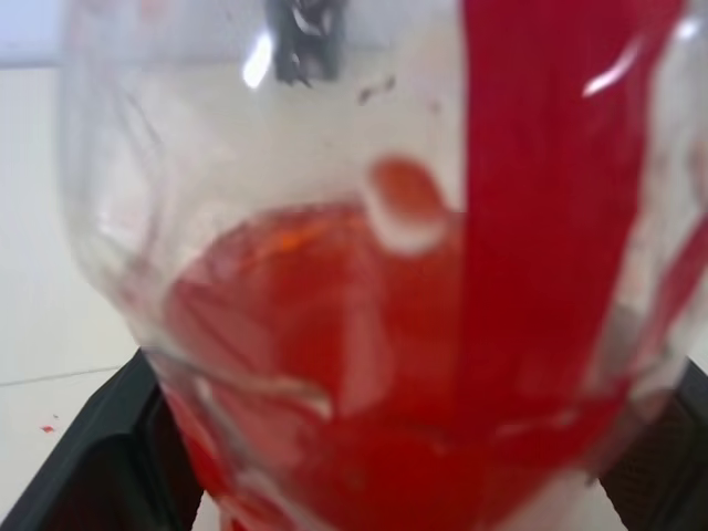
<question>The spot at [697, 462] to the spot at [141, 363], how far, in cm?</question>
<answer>8.4 cm</answer>
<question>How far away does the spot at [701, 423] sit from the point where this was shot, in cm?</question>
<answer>6.1 cm</answer>
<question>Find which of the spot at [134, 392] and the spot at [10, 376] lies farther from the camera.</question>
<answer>the spot at [10, 376]</answer>
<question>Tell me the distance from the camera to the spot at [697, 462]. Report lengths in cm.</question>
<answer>6.1 cm</answer>
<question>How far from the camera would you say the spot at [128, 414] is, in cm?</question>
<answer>6.3 cm</answer>
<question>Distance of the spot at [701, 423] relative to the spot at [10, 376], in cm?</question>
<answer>19.6 cm</answer>
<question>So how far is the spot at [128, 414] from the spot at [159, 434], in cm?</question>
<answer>0.5 cm</answer>
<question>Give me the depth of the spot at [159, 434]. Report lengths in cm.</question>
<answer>6.4 cm</answer>
